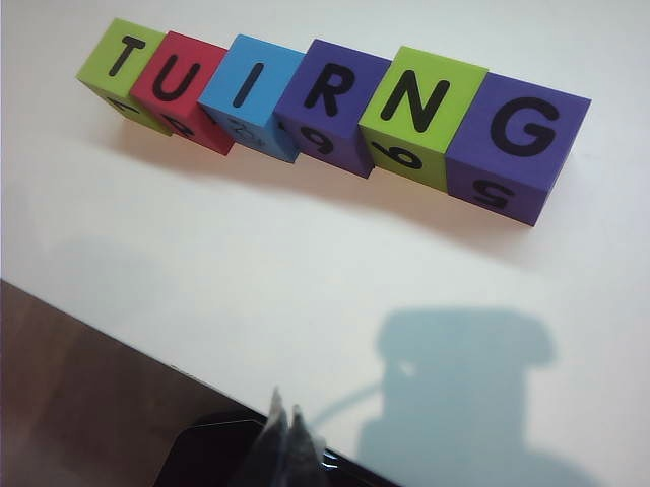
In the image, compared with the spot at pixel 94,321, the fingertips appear lower.
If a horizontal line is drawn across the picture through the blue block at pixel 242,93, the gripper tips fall below it.
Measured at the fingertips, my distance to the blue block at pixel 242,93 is 8.6 inches.
